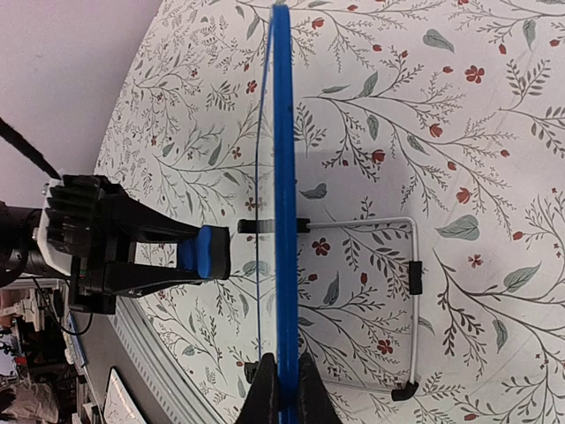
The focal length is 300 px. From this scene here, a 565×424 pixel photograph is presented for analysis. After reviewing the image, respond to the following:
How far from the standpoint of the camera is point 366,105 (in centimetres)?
24.7

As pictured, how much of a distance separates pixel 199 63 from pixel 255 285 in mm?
317

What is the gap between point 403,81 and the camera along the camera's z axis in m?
0.228

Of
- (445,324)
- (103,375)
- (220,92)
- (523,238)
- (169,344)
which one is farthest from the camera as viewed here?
(103,375)

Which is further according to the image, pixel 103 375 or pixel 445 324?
pixel 103 375

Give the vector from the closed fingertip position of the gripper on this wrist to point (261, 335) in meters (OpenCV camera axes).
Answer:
(-0.025, 0.078, 0.204)

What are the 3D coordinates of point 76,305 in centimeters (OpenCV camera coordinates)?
(-14.1, 6.4, 16.4)

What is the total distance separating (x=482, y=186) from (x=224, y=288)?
279mm

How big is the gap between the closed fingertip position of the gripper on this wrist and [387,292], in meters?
0.159

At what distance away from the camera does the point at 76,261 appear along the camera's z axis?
0.166 meters

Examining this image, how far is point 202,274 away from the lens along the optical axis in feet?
0.630

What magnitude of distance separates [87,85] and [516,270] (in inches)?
30.63

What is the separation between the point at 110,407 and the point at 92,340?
0.177 m

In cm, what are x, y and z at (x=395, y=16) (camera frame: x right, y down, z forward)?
(10.5, -18.3, 23.0)

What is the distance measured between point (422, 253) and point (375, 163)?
0.272 feet

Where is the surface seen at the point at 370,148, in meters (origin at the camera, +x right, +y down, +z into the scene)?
(0.073, -0.052, 0.244)

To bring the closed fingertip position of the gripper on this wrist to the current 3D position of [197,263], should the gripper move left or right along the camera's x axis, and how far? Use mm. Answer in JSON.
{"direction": "left", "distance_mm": 61}

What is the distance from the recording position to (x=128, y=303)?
472 mm

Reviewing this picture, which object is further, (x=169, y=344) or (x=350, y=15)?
(x=169, y=344)

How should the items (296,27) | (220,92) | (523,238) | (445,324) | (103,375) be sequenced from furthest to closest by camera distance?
1. (103,375)
2. (220,92)
3. (296,27)
4. (445,324)
5. (523,238)

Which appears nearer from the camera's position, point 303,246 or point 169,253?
point 303,246

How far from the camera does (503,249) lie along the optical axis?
17.8 cm

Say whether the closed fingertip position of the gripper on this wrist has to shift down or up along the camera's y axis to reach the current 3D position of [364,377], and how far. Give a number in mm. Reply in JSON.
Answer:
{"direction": "down", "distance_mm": 95}

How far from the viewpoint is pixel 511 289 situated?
0.172 meters

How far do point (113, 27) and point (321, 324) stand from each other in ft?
2.243

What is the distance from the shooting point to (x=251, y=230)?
0.985 ft

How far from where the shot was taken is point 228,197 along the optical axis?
1.103 ft
